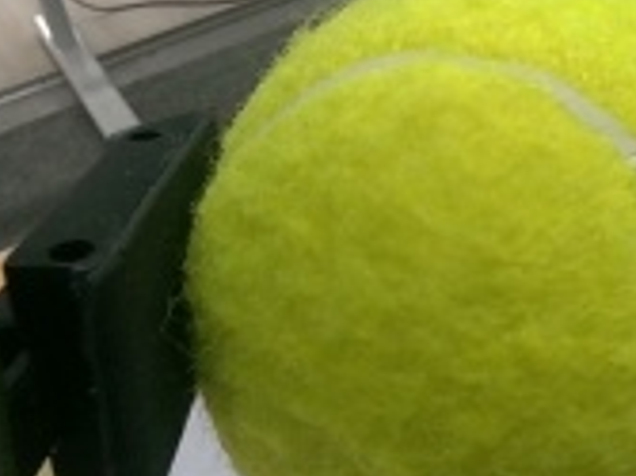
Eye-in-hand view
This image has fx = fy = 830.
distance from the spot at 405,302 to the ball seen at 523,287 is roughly 1.1 centimeters
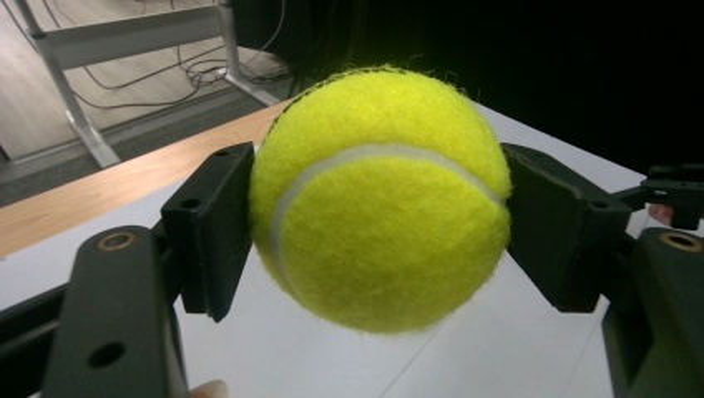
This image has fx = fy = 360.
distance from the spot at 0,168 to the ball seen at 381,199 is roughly 190.1 centimeters
